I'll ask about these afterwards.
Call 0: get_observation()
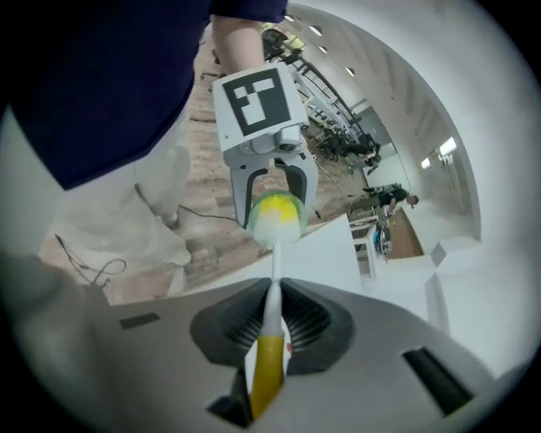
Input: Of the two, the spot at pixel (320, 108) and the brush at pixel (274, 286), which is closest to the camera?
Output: The brush at pixel (274, 286)
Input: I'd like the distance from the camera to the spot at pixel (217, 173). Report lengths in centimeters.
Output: ~113 centimetres
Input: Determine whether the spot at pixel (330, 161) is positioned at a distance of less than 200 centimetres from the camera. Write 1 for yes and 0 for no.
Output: 0
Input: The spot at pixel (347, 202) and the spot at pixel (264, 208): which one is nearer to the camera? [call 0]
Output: The spot at pixel (264, 208)
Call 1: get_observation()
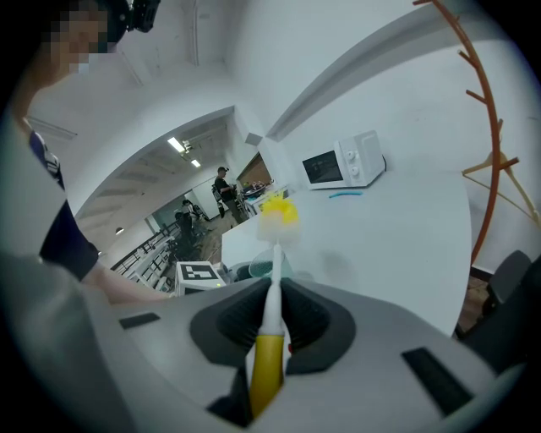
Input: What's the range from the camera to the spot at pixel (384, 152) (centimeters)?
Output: ~63 centimetres
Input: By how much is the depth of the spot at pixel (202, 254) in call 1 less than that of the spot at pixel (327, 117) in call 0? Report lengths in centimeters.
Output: 46 centimetres
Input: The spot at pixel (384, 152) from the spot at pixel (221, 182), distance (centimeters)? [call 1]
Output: ~308 centimetres
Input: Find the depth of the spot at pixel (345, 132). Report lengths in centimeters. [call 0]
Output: ~253 centimetres
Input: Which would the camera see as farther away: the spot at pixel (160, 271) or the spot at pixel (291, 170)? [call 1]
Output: The spot at pixel (160, 271)
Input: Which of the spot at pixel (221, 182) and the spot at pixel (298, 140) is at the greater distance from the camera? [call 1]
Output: The spot at pixel (221, 182)
